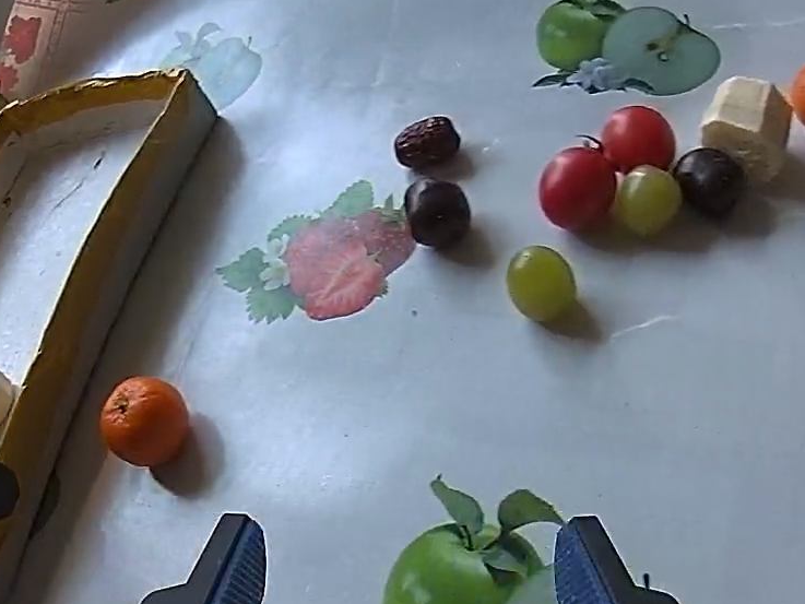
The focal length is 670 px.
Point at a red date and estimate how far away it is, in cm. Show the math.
Pixel: (427, 143)
Edges: (395, 157), (458, 132)
Apparent size = √((458 - 395)² + (157 - 132)²) = 68 px
Real size ≈ 3.0 cm
Distance = focal length × real size / apparent size = 670 × 3.0 / 68 = 29.6 cm
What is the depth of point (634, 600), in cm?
8.4
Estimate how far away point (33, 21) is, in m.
0.44
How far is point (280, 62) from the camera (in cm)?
36.3
